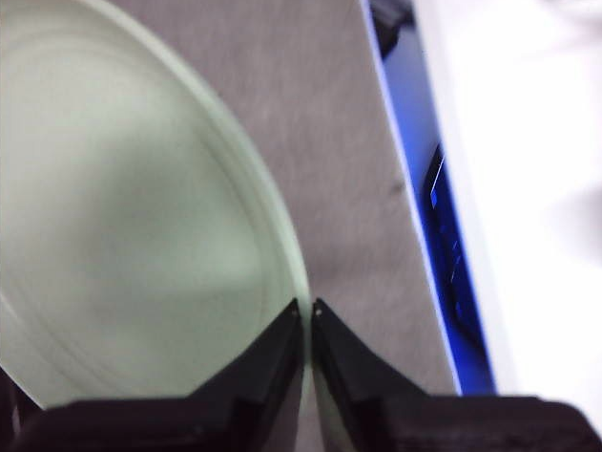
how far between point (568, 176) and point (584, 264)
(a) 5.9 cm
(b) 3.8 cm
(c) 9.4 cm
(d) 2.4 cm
a
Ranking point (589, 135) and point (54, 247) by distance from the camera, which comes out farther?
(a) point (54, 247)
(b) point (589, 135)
b
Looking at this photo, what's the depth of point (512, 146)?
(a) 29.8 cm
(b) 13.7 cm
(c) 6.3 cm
a
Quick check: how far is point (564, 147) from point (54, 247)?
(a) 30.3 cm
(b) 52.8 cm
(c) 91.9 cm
a
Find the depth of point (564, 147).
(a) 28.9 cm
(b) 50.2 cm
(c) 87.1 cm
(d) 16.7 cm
a
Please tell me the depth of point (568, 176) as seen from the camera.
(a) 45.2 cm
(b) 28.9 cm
b
